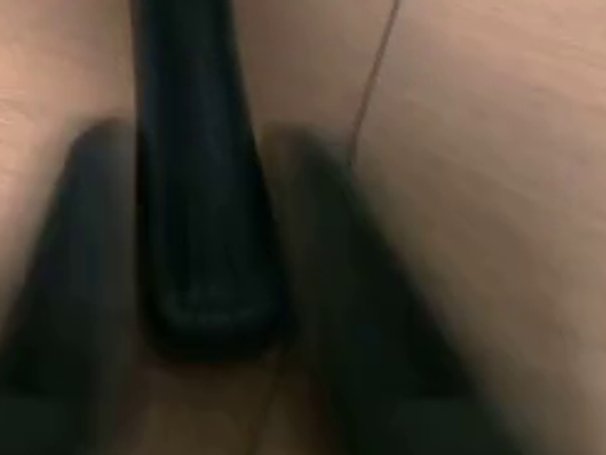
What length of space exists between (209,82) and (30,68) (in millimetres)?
40

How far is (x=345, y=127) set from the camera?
0.509 ft

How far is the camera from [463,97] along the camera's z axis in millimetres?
156

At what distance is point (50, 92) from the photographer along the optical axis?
144 mm

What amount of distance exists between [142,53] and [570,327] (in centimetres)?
8.7

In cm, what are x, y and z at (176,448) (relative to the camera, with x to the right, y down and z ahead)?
(-1.9, 3.3, 12.0)

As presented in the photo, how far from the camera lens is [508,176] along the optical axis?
0.157 m

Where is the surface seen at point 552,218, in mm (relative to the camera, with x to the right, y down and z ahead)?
(43, -2, 156)

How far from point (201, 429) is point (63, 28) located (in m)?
0.078

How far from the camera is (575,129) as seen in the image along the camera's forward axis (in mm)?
157

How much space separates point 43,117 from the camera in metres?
0.143

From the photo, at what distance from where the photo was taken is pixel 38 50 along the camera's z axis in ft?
0.477

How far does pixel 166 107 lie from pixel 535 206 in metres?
0.071

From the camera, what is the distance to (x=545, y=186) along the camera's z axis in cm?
15.7

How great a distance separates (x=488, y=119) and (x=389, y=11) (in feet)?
0.089

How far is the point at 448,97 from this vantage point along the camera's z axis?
15.6 cm

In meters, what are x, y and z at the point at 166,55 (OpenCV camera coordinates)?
(-0.022, -0.028, 0.128)
